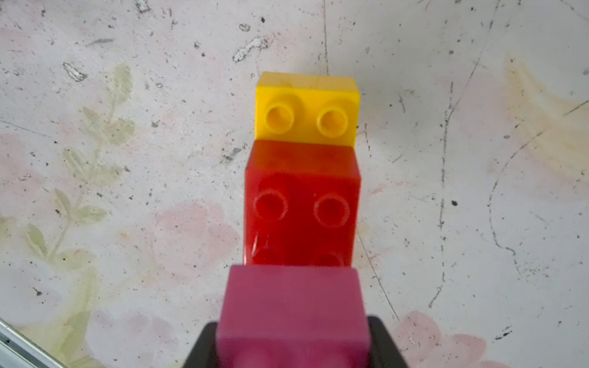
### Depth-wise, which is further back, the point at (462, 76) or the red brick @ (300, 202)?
Depth comparison of the point at (462, 76) and the red brick @ (300, 202): the farther is the point at (462, 76).

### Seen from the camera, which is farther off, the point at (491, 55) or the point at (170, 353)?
Out of the point at (491, 55) and the point at (170, 353), the one further from the camera is the point at (170, 353).

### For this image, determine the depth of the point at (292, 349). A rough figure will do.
Seen from the camera, the point at (292, 349) lies at a depth of 86 mm.

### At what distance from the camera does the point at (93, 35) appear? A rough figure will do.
In this image, the depth of the point at (93, 35) is roughly 223 mm.

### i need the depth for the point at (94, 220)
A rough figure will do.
The picture puts the point at (94, 220) at a depth of 281 mm.

